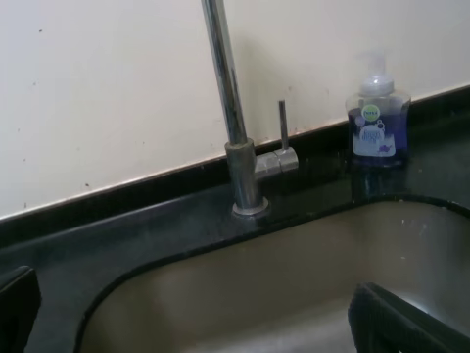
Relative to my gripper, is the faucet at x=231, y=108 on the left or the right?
right
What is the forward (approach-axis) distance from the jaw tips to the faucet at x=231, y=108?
0.321m
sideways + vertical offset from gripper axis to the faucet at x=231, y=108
0.040m to the right; 0.034m down
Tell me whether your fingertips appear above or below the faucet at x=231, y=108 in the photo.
below
